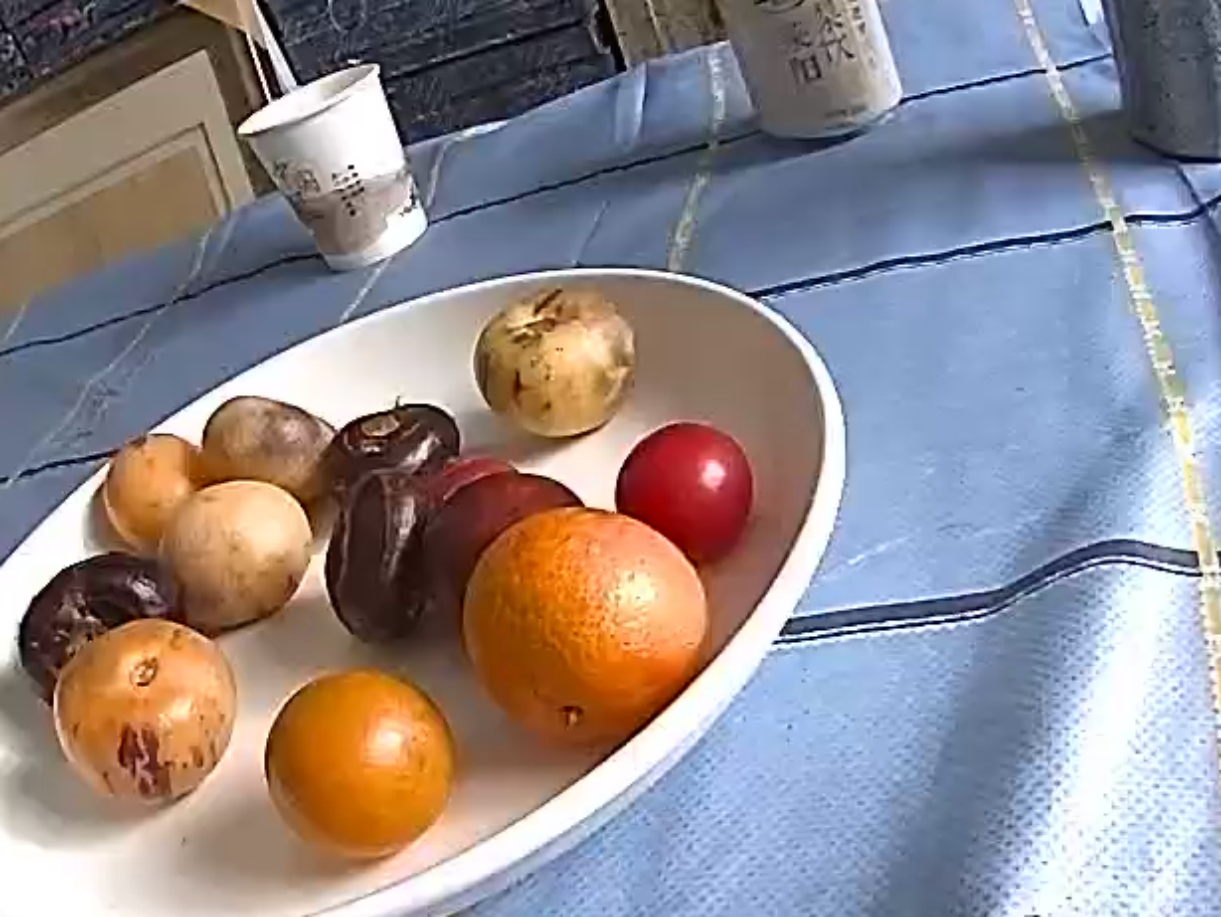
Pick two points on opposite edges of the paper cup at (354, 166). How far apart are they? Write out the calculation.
Actual span ~ 5.7 cm
Edges: (289, 199), (399, 144)
Span in pixels = sqrt((399 - 289)**2 + (199 - 144)**2) = 123 px
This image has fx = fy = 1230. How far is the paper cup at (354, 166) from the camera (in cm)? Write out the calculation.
Depth = focal length * actual span / span in pixels = 1230 * 5.7 / 123 = 57.0 cm
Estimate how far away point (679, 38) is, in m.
1.31
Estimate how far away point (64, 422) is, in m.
0.57
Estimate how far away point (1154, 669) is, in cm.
20.9
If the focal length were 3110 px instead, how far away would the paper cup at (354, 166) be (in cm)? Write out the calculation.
Depth = focal length * actual span / span in pixels = 3110 * 5.7 / 123 = 144.1 cm
